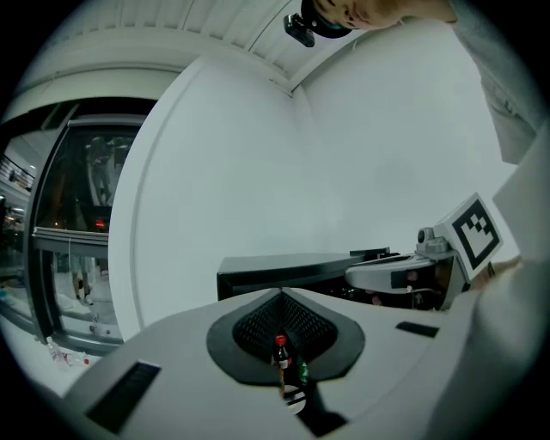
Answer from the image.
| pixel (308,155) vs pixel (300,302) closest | pixel (300,302) |
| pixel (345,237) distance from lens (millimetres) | 704 |
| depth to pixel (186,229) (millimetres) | 450 |
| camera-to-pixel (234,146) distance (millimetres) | 629 |
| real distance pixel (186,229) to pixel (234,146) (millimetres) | 493 |
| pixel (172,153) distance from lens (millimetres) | 442 |
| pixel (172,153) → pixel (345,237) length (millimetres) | 987 |
